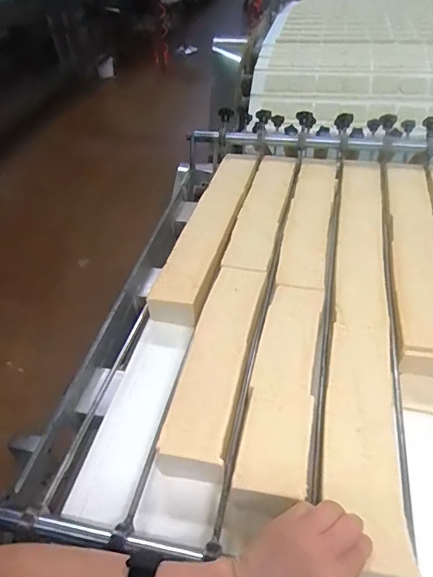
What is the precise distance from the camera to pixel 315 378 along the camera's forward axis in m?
0.575

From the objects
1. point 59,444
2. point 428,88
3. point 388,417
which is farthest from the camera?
point 428,88

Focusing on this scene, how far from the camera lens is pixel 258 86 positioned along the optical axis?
1.501m

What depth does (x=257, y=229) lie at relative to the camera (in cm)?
82.3

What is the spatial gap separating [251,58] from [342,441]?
4.967ft

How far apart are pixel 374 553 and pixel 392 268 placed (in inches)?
17.61

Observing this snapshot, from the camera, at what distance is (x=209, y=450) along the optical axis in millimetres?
515

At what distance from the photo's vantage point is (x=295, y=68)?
148.7 cm

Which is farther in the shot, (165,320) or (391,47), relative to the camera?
(391,47)

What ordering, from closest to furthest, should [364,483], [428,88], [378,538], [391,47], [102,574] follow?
[102,574]
[378,538]
[364,483]
[428,88]
[391,47]

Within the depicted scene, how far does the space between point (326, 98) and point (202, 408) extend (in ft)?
3.899

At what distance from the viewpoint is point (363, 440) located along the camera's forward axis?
20.08 inches

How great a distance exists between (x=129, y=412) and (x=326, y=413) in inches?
10.18

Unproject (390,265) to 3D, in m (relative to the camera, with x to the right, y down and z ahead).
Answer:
(0.281, -0.038, 0.731)

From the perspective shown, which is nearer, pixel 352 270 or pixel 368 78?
pixel 352 270

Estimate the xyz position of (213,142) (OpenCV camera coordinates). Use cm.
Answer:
(-0.8, -33.9, 104.5)

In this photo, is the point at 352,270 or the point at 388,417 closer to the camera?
the point at 388,417

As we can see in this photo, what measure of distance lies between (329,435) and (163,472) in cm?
20.5

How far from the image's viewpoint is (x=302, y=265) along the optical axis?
2.453ft

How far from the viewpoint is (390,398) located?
1.823 ft

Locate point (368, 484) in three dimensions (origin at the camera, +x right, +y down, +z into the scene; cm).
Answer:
(15.7, 20.2, 46.8)

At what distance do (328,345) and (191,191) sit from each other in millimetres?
580

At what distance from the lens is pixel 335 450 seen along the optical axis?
1.649ft
